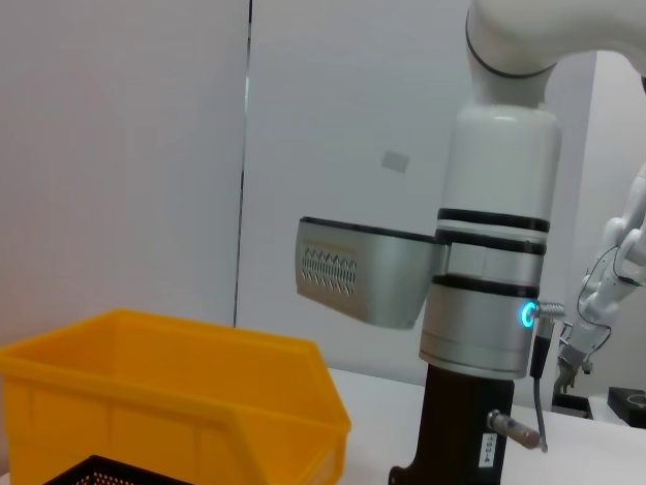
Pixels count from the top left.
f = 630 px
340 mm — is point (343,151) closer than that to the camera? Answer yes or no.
No
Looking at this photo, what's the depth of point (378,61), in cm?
About 73.3 cm
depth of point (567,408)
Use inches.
About 88.6 in
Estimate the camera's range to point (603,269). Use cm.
About 179.2 cm
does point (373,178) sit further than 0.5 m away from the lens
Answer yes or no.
Yes
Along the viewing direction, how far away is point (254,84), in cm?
About 78.4 cm
